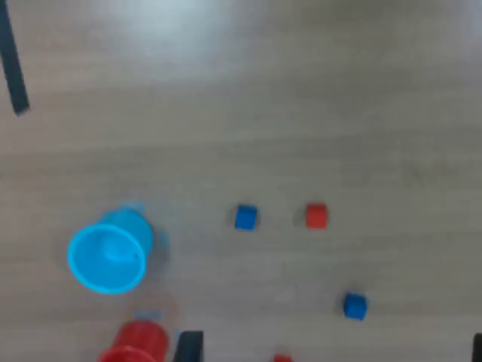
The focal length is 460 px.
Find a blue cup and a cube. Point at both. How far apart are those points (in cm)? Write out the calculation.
Blue cup: pixel (108, 254), depth: about 66.0 cm
Cube: pixel (246, 215), depth: about 60.1 cm
Gap in the image plane: about 20.6 cm
Depth gap = 66.0 - 60.1 = 5.9 cm
Straight-line distance = sqrt(gap in the image plane^2 + depth gap^2) = sqrt(20.6^2 + 5.9^2) = 21.4 cm
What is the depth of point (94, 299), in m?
0.693
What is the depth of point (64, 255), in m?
0.670
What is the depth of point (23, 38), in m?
0.571
